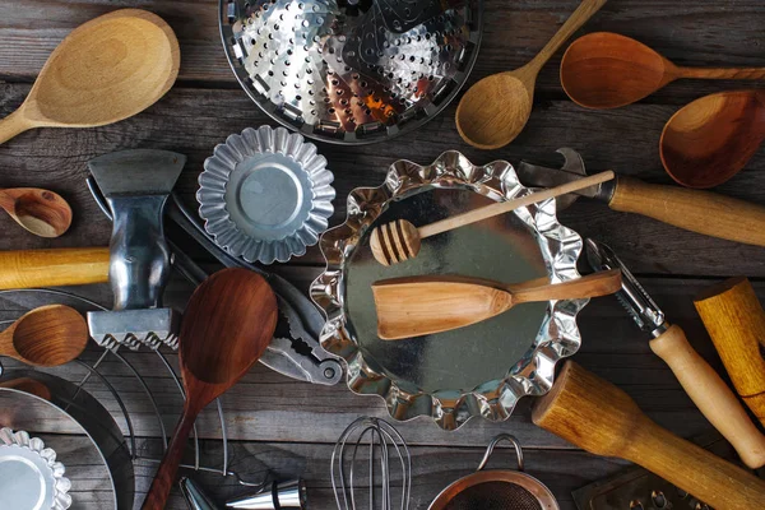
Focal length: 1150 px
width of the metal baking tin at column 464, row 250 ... 16.9cm.
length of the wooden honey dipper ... 15.7cm.
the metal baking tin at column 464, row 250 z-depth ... 76.6cm.
